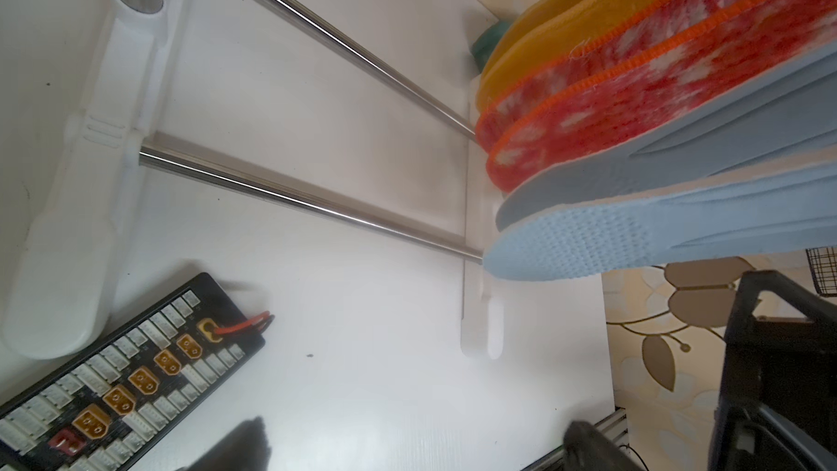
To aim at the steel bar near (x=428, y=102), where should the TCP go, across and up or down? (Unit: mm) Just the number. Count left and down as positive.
-15, -80
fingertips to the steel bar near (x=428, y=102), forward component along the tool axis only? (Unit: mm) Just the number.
396
